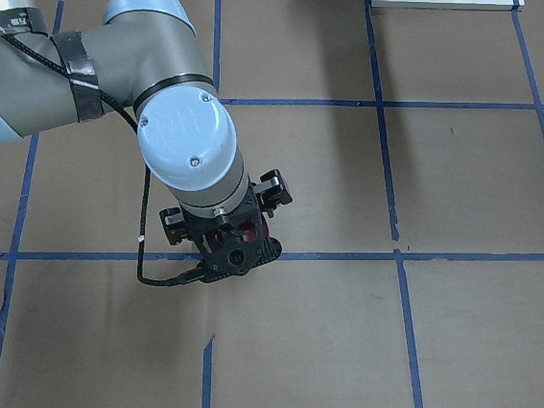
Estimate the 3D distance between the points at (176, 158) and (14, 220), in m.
0.434
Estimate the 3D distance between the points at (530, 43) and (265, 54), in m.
0.417
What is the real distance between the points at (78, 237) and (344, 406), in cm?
39.0
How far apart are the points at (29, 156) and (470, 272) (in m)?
0.608
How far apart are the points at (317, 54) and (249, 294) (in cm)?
39.4
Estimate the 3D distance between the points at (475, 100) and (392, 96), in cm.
12.4
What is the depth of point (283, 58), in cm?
101.2
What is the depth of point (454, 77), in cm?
101.0
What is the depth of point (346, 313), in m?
0.827
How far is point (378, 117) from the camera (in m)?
0.975
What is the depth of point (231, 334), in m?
0.804
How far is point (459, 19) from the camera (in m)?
1.077
